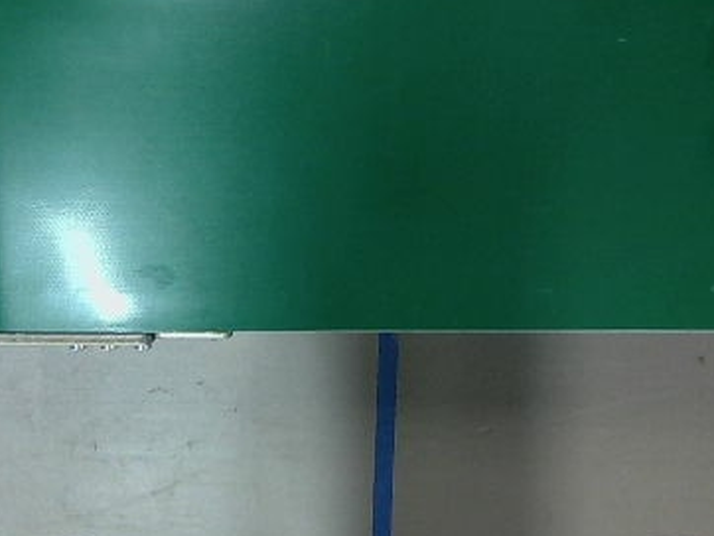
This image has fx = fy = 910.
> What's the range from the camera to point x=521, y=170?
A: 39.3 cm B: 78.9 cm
A
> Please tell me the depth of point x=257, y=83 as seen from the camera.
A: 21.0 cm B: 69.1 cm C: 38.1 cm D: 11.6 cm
C
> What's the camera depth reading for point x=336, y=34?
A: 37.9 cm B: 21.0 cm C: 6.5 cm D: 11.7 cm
A
